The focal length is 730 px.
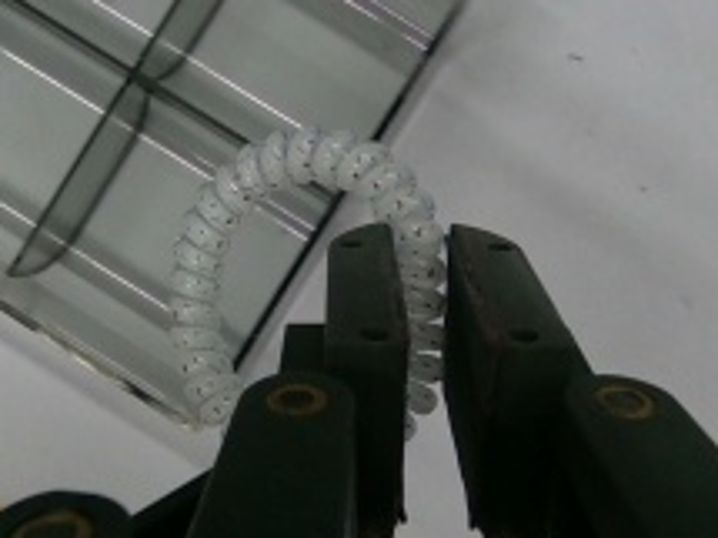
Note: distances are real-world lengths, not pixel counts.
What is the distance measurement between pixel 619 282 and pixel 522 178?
0.130ft

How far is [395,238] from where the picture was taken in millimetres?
105

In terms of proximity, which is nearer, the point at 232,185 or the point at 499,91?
the point at 232,185

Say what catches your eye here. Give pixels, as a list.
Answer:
- white spiral hair tie [228,218]

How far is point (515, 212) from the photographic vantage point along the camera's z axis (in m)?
0.203

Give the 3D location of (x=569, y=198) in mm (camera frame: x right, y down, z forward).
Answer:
(59, -20, 203)

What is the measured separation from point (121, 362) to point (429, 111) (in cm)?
11.1

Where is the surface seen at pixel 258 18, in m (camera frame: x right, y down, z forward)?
(-0.028, -0.070, 0.201)

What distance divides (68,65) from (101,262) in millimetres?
56

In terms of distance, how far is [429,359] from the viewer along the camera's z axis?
4.17 inches

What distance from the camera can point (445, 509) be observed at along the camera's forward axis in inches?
8.04

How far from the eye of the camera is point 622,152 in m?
0.203

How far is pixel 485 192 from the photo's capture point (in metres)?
0.203

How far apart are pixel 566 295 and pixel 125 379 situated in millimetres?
126

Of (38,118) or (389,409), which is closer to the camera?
(389,409)

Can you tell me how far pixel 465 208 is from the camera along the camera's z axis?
0.203 meters

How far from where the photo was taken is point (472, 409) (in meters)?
0.083

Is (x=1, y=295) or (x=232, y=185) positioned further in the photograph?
(x=1, y=295)
